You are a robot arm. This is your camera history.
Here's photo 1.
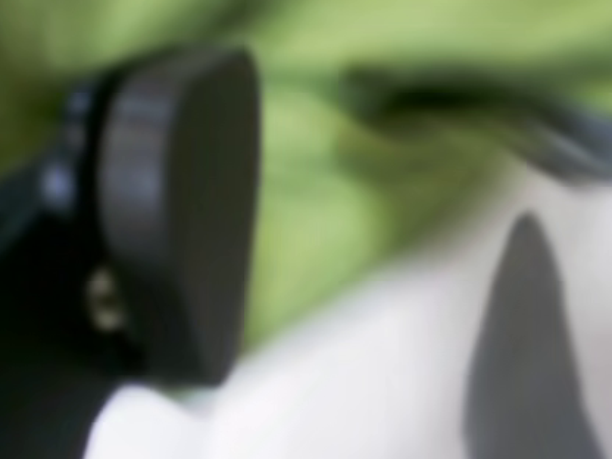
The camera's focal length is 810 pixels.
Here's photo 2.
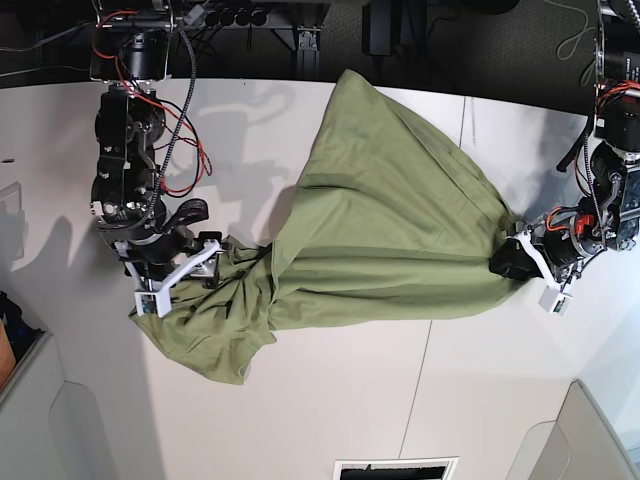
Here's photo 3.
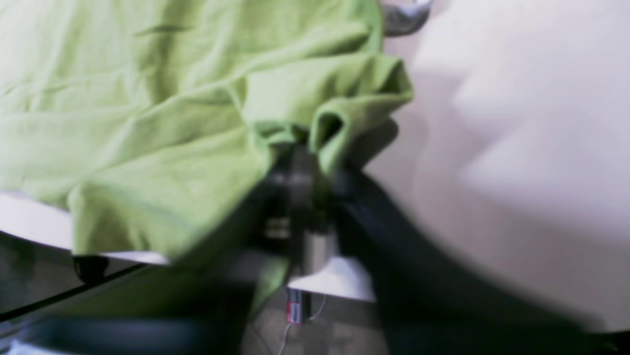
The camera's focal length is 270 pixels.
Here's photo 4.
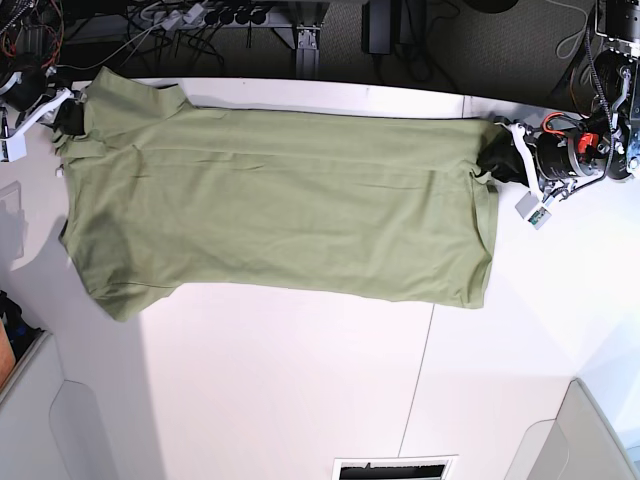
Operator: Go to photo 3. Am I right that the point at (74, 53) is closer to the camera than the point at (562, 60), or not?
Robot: No
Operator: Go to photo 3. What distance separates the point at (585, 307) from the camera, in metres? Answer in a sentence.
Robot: The distance from the camera to the point at (585, 307) comes out to 0.110 meters.
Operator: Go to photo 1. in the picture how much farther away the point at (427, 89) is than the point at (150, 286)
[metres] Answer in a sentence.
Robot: Along the optical axis, the point at (427, 89) is offset behind the point at (150, 286) by 0.065 meters.
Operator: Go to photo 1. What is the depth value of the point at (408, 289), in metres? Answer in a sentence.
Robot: The point at (408, 289) appears at a camera distance of 0.154 meters.
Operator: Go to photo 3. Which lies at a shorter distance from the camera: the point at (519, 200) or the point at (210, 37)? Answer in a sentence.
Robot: Of the point at (519, 200) and the point at (210, 37), the one in front from the camera's view is the point at (519, 200).
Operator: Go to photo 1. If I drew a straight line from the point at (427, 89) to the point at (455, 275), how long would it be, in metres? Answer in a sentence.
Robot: The distance separating the point at (427, 89) and the point at (455, 275) is roughly 0.036 meters.
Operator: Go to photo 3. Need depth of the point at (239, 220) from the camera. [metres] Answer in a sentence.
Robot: The distance between the lens and the point at (239, 220) is 0.074 meters.
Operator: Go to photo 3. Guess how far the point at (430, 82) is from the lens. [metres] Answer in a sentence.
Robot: From the lens, the point at (430, 82) is about 0.116 meters away.
